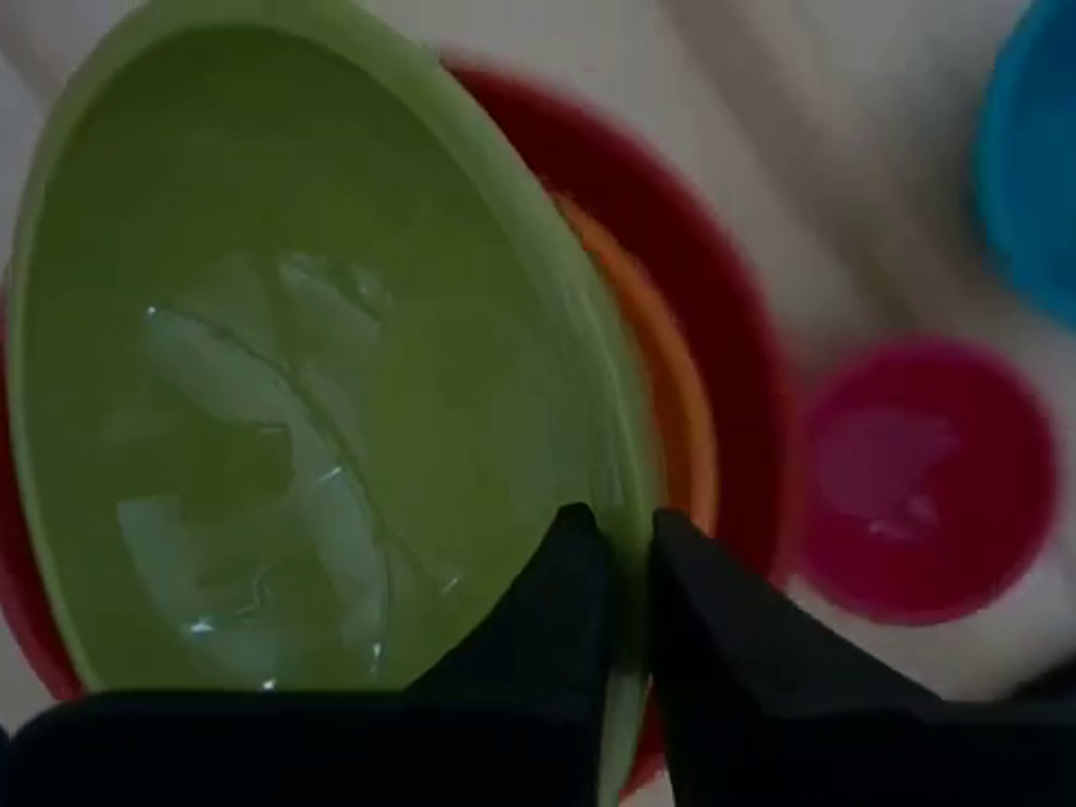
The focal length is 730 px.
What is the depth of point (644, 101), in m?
0.313
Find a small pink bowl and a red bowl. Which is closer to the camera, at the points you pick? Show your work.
Small pink bowl: at (933, 496), depth ≈ 30.1 cm
Red bowl: at (588, 160), depth ≈ 21.8 cm
Depths: 21.8 < 30.1
Closer: red bowl
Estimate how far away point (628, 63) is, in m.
0.312
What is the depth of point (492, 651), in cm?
6.3
